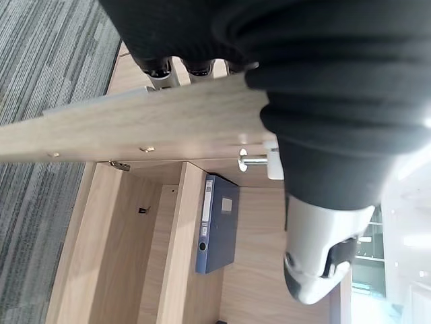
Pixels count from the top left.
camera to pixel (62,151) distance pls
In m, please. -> It's 0.204 metres away.
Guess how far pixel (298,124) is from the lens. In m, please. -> Around 0.062 metres.
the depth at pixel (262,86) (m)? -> 0.067 metres.
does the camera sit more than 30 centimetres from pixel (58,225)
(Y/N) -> Y.
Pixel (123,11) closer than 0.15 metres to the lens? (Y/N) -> Y.
